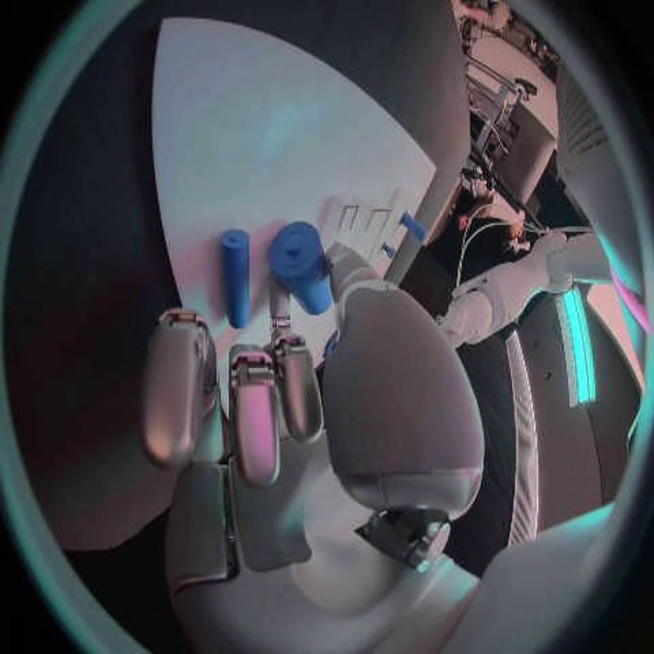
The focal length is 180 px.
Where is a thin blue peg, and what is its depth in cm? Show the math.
Position in the image: (235, 277)
Edges: (234, 229), (237, 327)
Size in the image = sqrt((237 - 234)^2 + (327 - 229)^2) = 98 px
Actual size: about 4.8 cm
Distance from the camera = focal length * actual size / size in the image = 180 * 4.8 / 98 = 8.8 cm
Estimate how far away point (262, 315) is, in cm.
14.7
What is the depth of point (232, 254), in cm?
7.7
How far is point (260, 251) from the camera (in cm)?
10.9
